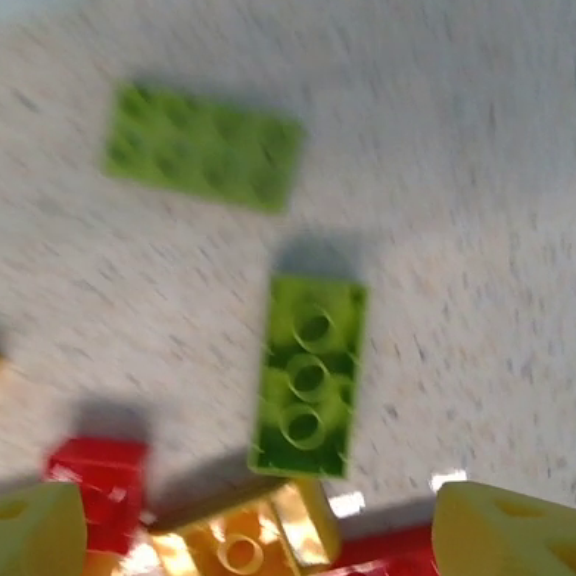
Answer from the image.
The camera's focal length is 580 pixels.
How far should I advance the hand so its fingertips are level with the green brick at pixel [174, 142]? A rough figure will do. 13 cm
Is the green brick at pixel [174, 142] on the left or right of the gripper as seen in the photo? left
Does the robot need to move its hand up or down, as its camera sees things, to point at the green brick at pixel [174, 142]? up
